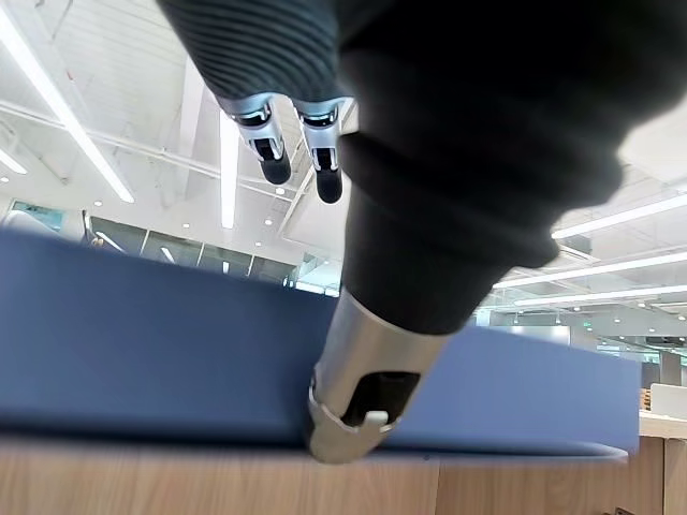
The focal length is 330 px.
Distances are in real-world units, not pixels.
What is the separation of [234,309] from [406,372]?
70 mm

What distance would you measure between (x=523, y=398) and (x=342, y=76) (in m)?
0.170

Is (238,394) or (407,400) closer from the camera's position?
(407,400)

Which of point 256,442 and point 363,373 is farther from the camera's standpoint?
point 256,442

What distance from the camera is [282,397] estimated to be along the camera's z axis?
12.4 centimetres

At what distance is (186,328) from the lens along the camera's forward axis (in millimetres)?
118

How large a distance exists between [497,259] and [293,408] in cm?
9.5

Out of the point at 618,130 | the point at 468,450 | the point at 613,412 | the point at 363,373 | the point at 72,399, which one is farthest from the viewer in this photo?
the point at 613,412

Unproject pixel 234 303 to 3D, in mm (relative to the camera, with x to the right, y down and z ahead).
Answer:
(-42, 10, 123)

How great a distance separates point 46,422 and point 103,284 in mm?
44

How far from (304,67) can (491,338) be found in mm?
141

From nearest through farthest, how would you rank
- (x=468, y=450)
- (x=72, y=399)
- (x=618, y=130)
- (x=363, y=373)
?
(x=618, y=130)
(x=363, y=373)
(x=72, y=399)
(x=468, y=450)

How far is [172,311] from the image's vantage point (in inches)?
4.62

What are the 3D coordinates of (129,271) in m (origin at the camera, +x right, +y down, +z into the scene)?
(-0.074, -0.001, 0.114)

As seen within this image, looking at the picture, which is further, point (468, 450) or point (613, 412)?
point (613, 412)

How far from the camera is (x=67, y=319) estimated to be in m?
0.108

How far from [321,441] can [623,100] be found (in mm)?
105

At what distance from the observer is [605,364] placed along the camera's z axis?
0.642 ft

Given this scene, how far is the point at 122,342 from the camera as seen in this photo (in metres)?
0.112

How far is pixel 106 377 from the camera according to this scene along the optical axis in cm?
10.9

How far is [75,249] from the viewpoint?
4.37 inches

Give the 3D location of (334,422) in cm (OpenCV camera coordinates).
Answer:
(-0.4, 4.2, 9.5)

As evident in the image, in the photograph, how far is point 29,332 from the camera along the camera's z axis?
10.5cm
